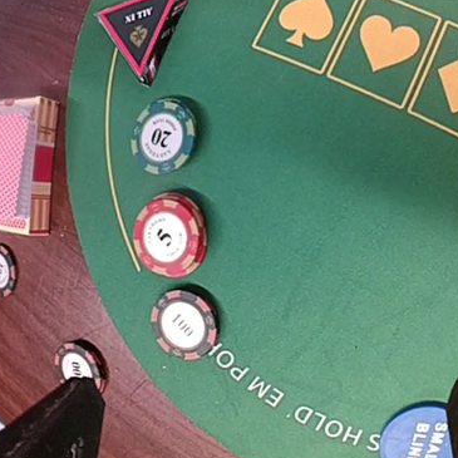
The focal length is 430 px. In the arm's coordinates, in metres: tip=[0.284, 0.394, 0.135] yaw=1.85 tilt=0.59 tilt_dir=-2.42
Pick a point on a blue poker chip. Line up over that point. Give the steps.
Blue poker chip: pixel (163, 136)
Going straight down, the gripper lands at: (340, 314)
Gap right in the picture: about -0.090 m
Gap up in the picture: about 0.096 m
Picture right, in the arm's axes = (cos(yaw), sin(yaw)) = (cos(1.85), sin(1.85)) = (-0.276, 0.961)
Picture up, in the arm's axes = (-sin(yaw), cos(yaw)) = (-0.961, -0.276)
Move = gap right * picture right + gap up * picture up = -0.090 * (-0.276, 0.961) + 0.096 * (-0.961, -0.276) = (-0.067, -0.113) m
Goal = tip + move = (0.284, 0.394) + (-0.067, -0.113) = (0.217, 0.281) m
Distance to move = sqrt((-0.067)^2 + (-0.113)^2) = 0.131 m
Already lined up (within 0.02 m)? 0.131 >= 0.02, so no
